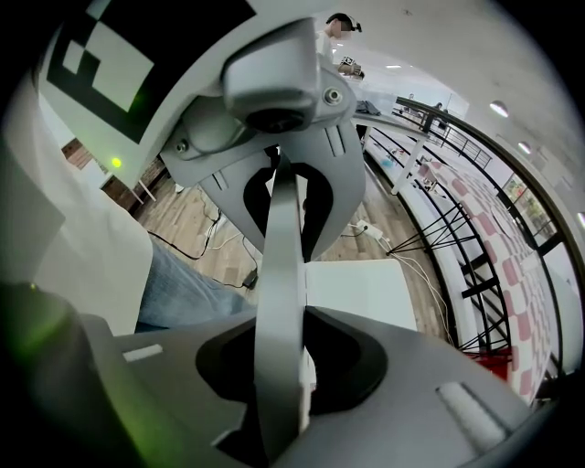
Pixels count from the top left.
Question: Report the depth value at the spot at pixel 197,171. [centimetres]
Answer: 8.1 cm, roughly.

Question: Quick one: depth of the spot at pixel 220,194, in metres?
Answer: I'd estimate 0.098 m.

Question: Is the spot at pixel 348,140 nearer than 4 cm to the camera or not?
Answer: no

